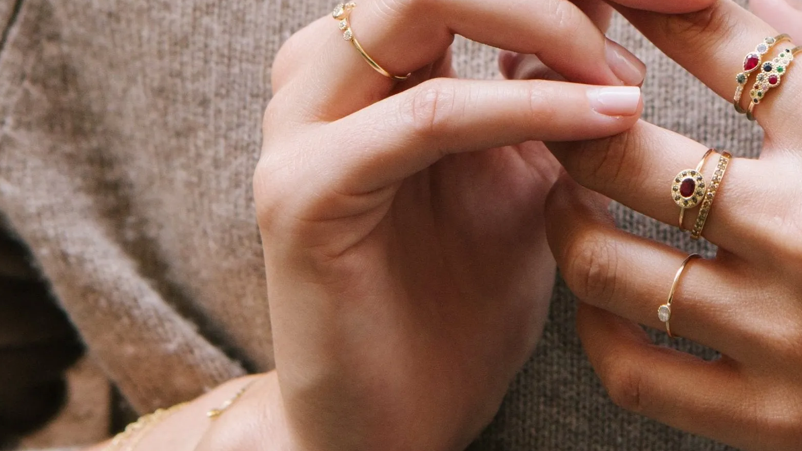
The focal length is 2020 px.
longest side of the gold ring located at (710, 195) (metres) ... 0.018
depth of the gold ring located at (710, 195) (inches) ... 16.1
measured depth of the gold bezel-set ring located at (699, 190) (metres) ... 0.409
